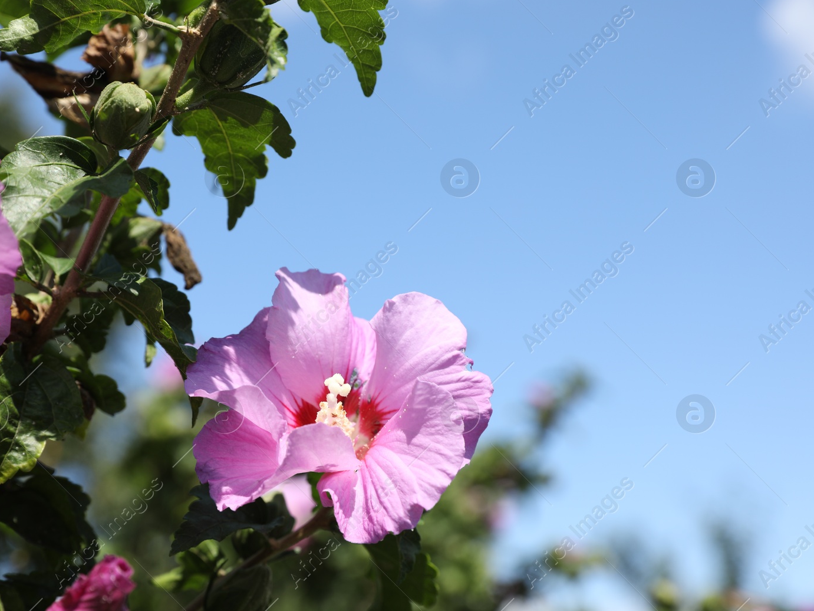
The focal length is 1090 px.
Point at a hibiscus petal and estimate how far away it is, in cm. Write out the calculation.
Location: (427, 360)
Opposite edges: (384, 305), (482, 432)
Size in the image = sqrt((482 - 384)^2 + (432 - 305)^2) = 160 px
True size: about 4.7 cm
Depth = focal length * true size / size in the image = 1090 * 4.7 / 160 = 32.0 cm
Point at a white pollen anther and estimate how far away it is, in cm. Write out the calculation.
Location: (334, 406)
Opposite edges: (333, 375), (347, 436)
Size in the image = sqrt((347 - 333)^2 + (436 - 375)^2) = 63 px
True size: about 1.9 cm
Depth = focal length * true size / size in the image = 1090 * 1.9 / 63 = 32.9 cm
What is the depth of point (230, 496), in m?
0.286
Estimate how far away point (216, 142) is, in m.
0.326
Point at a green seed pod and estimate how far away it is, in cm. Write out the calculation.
Location: (228, 57)
Opposite edges: (195, 56), (266, 58)
Size in the image = sqrt((266 - 195)^2 + (58 - 56)^2) = 71 px
True size: about 1.9 cm
Depth = focal length * true size / size in the image = 1090 * 1.9 / 71 = 29.2 cm
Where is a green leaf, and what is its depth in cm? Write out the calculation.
Location: (29, 409)
Opposite edges: (5, 481), (46, 356)
Size in the image = sqrt((46 - 5)^2 + (481 - 356)^2) = 132 px
True size: about 3.6 cm
Depth = focal length * true size / size in the image = 1090 * 3.6 / 132 = 29.7 cm
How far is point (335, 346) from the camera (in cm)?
33.1
